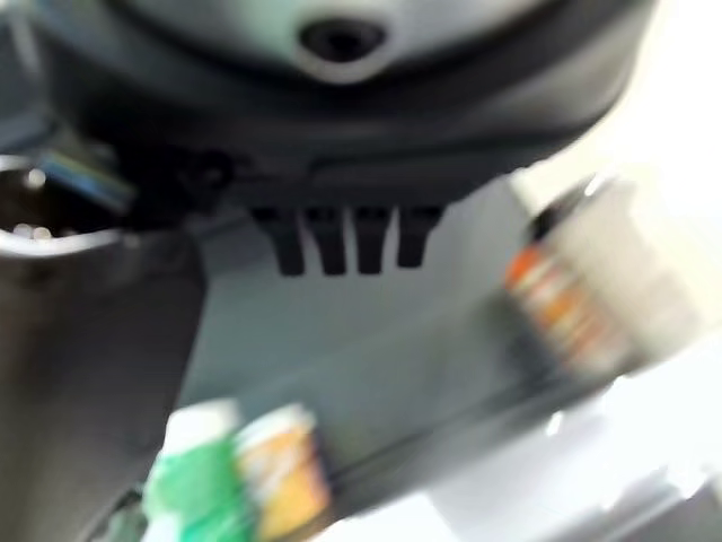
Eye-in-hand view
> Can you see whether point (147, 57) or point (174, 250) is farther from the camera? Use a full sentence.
Ranking point (147, 57) and point (174, 250) by depth, the farther comes out as point (174, 250).
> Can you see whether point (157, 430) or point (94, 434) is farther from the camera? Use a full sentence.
Ranking point (157, 430) and point (94, 434) by depth, the farther comes out as point (157, 430).
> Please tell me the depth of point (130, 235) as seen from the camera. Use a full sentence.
Measured from the camera, point (130, 235) is 0.072 m away.
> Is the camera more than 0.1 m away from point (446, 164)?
No
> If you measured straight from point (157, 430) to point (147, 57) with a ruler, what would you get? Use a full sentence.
Between point (157, 430) and point (147, 57), the distance is 0.095 m.
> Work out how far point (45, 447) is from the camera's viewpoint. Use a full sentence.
The depth of point (45, 447) is 0.065 m.
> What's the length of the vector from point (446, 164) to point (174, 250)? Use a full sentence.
The direct distance between point (446, 164) and point (174, 250) works out to 0.064 m.
